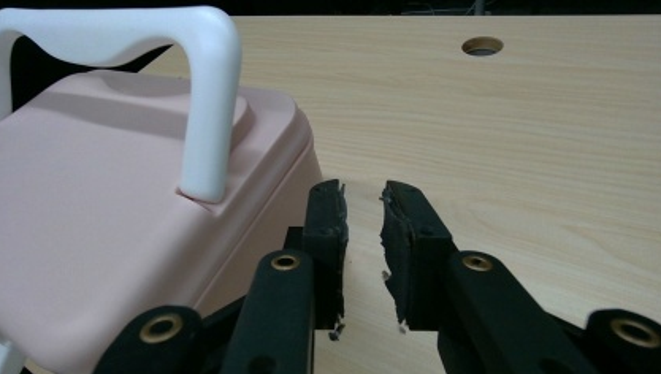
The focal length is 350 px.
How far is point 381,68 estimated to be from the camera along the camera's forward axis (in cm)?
45.2

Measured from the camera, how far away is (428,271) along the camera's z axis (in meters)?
0.075

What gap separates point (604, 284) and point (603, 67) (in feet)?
0.866

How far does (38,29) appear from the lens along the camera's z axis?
193 millimetres

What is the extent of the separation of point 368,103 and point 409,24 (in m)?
0.196

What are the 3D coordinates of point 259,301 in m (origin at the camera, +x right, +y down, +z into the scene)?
(-0.013, 0.020, 0.061)

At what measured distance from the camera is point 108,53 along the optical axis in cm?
17.3

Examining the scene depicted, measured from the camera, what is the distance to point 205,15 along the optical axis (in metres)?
0.133

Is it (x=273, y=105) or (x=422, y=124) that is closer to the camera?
(x=273, y=105)

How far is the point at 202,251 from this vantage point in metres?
0.143

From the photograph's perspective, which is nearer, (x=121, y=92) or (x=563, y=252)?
(x=121, y=92)

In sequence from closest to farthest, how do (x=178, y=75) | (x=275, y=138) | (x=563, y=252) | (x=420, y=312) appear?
(x=420, y=312)
(x=275, y=138)
(x=563, y=252)
(x=178, y=75)

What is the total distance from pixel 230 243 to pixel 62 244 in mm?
68

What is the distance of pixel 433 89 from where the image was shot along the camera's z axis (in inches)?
15.80

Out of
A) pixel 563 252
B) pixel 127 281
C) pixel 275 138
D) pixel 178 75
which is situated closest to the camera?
pixel 127 281

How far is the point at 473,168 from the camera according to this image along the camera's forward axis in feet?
1.025

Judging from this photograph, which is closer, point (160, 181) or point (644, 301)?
point (160, 181)

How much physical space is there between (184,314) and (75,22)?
0.190 m

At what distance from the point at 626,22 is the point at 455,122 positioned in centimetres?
26.6

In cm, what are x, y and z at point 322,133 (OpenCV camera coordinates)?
(-0.9, -6.0, 38.9)

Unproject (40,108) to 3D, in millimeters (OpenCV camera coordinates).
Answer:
(-191, -52, 226)

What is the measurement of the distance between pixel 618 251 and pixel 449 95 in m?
0.221

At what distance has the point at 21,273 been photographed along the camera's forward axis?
13.6 centimetres
